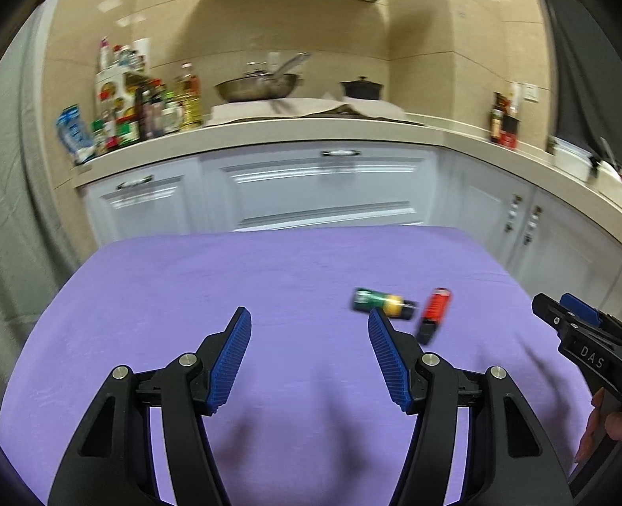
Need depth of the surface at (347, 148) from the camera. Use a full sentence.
In this image, the depth of the surface at (347, 148) is roughly 67 centimetres.
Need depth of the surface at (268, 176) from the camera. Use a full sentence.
In this image, the depth of the surface at (268, 176) is roughly 66 centimetres.
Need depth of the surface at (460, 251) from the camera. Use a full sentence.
In this image, the depth of the surface at (460, 251) is roughly 36 centimetres.
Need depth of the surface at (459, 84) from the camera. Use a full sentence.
In this image, the depth of the surface at (459, 84) is roughly 68 centimetres.
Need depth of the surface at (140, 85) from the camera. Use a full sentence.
In this image, the depth of the surface at (140, 85) is roughly 61 centimetres.
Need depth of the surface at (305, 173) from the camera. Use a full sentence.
In this image, the depth of the surface at (305, 173) is roughly 68 centimetres.
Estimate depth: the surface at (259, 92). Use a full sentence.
From the look of it, the surface at (259, 92) is 68 centimetres from the camera.
